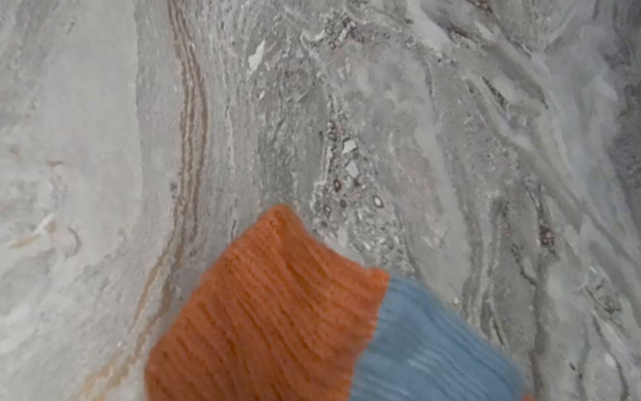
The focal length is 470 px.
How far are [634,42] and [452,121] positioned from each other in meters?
0.159

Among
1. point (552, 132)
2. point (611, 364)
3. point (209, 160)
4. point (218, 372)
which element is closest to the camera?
point (218, 372)

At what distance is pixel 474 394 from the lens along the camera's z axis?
13.0 centimetres

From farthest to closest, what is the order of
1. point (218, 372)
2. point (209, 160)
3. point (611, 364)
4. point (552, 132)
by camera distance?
point (552, 132), point (611, 364), point (209, 160), point (218, 372)

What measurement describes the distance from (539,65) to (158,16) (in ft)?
0.553

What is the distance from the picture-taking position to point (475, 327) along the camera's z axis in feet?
0.511

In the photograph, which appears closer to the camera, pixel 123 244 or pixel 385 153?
pixel 123 244

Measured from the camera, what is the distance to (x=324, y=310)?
117 mm

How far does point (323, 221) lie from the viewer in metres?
0.136

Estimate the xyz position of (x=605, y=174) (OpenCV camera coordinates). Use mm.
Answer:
(113, -9, 229)

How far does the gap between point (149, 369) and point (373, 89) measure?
4.41 inches

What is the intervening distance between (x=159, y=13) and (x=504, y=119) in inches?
5.33

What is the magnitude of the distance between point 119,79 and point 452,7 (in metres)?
0.144

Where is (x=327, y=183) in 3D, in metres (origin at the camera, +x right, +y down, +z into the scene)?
(0.001, -0.004, 0.142)

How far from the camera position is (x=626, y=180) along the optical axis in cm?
23.7

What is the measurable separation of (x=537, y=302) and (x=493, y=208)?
0.032 m

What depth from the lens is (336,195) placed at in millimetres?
142

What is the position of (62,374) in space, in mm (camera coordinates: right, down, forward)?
(-52, 33, 84)

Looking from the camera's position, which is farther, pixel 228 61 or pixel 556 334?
pixel 556 334

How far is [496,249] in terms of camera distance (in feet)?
0.570

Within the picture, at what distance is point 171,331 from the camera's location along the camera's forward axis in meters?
0.097

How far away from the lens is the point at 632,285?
0.695 feet
